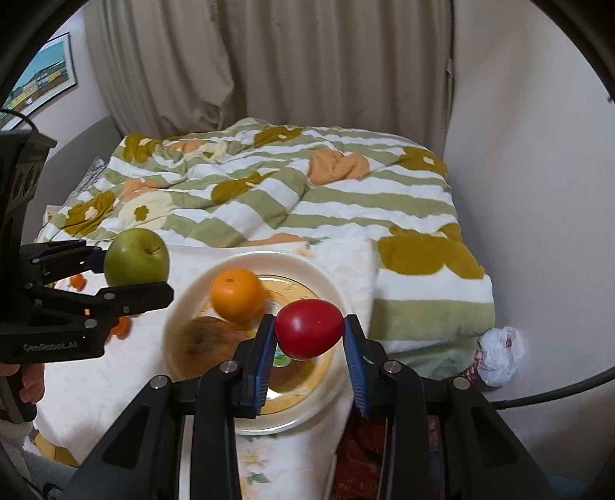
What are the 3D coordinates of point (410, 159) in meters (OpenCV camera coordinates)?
(0.399, -0.404, 0.790)

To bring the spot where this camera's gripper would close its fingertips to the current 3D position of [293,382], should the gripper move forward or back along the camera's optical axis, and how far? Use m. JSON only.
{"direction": "forward", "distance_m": 0.075}

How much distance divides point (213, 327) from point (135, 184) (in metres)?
0.991

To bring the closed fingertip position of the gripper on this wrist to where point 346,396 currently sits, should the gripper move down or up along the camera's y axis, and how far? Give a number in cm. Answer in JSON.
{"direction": "down", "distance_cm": 8.1}

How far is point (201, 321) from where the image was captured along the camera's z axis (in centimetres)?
19.3

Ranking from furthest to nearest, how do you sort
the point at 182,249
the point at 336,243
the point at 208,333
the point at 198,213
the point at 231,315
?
the point at 198,213 → the point at 182,249 → the point at 336,243 → the point at 231,315 → the point at 208,333

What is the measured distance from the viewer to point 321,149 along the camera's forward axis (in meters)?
0.797

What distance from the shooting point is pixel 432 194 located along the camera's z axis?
0.633 metres

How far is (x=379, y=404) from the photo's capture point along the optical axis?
63 mm

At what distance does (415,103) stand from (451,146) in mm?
312

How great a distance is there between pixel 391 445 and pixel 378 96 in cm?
132.8

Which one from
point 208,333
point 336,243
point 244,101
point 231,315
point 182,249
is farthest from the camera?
point 244,101

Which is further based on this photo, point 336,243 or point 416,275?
point 416,275

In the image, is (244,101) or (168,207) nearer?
(168,207)

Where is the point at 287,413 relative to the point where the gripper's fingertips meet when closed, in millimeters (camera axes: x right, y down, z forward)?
(-19, 95, 46)

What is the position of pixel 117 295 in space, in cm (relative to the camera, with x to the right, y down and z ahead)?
(-10.5, 1.8, 9.7)

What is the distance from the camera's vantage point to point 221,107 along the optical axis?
3.258 feet

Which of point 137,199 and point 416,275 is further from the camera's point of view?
point 137,199

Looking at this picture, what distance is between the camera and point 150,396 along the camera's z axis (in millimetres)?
54

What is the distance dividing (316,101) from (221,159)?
603 mm

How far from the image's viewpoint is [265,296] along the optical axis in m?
0.267

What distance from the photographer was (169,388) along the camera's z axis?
0.062 meters

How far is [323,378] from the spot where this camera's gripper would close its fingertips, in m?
0.102

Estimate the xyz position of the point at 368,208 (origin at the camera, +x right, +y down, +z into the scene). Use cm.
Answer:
(17.1, -15.4, 63.6)

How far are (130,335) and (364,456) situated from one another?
70.3 cm

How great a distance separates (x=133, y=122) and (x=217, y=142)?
87.5 centimetres

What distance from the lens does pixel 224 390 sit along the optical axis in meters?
0.064
